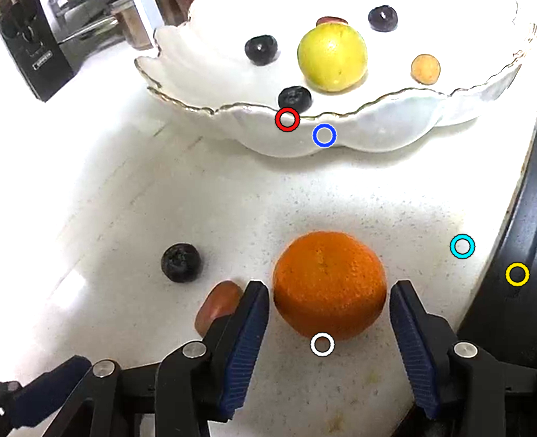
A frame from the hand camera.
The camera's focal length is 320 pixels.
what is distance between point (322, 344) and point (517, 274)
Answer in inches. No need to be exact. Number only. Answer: 4
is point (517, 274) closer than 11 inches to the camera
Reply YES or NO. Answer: YES
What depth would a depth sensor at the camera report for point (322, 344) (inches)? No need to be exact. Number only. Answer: 5
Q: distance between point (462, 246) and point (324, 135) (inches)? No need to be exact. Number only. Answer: 3
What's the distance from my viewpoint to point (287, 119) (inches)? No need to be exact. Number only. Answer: 5
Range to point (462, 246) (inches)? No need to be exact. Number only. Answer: 5
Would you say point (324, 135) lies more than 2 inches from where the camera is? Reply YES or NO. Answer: YES
